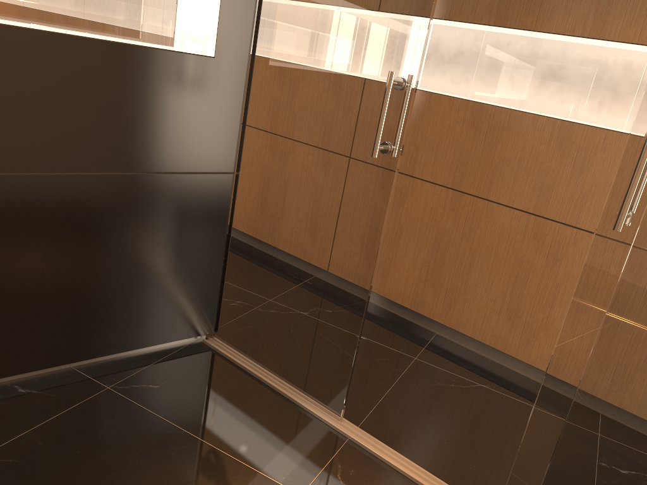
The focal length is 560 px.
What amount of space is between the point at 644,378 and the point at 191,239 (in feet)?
6.35

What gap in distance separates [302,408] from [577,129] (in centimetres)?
195

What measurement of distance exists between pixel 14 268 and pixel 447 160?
232 cm

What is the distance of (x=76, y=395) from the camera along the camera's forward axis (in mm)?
2393

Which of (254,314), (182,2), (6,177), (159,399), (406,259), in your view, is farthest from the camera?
(406,259)

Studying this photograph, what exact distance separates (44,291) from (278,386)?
1.12 m

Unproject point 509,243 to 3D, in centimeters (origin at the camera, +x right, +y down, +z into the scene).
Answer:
(105, 1, 316)

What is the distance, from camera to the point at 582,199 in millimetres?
2892

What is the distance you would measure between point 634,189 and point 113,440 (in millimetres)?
2023

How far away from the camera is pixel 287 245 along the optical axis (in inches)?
101

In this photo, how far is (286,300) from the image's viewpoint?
8.58ft

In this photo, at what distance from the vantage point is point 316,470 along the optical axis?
2.23 metres

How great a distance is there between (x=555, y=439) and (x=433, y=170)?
1.84 metres

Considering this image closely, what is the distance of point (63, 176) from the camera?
2.20m

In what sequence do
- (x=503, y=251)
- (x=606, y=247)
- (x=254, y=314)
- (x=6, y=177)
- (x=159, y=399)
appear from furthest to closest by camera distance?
(x=503, y=251)
(x=254, y=314)
(x=159, y=399)
(x=6, y=177)
(x=606, y=247)

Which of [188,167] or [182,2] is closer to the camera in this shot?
[182,2]

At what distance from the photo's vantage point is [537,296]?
3.11m

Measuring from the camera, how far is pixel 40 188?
2160mm

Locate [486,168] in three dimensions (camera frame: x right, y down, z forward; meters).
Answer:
(0.92, -0.42, 3.18)

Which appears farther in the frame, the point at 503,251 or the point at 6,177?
the point at 503,251

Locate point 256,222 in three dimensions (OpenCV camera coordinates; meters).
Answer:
(-0.32, -0.09, 2.66)

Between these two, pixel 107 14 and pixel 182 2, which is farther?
pixel 182 2

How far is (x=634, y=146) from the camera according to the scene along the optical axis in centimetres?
165
